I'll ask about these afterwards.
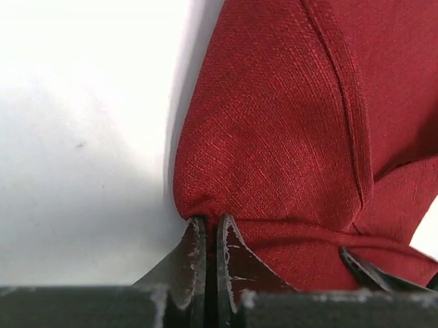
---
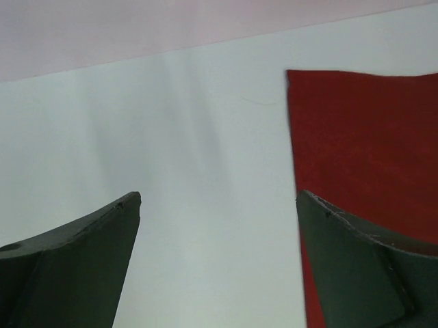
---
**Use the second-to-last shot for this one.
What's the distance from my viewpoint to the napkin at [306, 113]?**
roughly 16.9 cm

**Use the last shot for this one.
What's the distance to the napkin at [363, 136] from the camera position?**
roughly 38.9 cm

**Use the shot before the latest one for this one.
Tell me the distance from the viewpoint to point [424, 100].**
roughly 26.0 cm

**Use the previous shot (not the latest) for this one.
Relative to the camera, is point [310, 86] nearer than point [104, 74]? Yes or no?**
no

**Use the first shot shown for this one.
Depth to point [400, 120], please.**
roughly 24.5 cm

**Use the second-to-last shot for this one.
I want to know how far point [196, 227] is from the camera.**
roughly 12.4 cm

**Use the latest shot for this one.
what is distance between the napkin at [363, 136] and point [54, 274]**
roughly 41.1 cm

